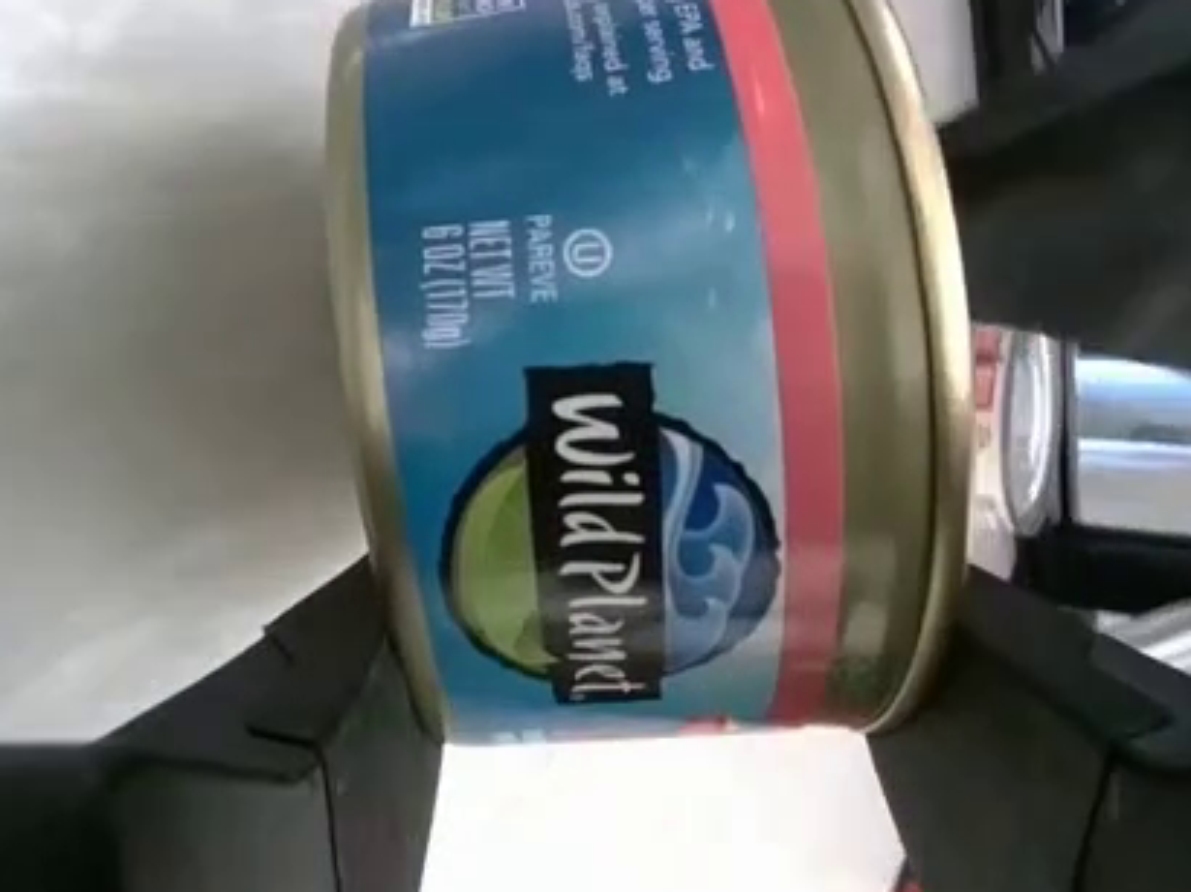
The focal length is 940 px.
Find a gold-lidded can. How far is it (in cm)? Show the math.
Position in the image: (646, 239)
Edge pixels: (346, 390), (962, 306)
Size in pixels = sqrt((962 - 346)**2 + (390 - 306)**2) = 622 px
Real size ~ 4.4 cm
Distance = focal length * real size / size in pixels = 940 * 4.4 / 622 = 6.6 cm
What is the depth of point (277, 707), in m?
0.064
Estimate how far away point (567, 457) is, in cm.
6.6
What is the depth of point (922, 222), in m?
0.066
